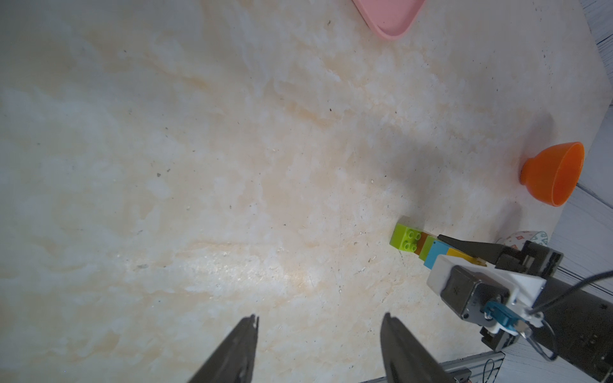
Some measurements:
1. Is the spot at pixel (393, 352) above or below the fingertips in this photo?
Below.
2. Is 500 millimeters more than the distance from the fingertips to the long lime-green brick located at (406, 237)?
Yes.
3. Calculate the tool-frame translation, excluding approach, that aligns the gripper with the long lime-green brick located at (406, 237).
128 millimeters to the right / 86 millimeters down.
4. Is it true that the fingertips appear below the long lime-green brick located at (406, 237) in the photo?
Yes.
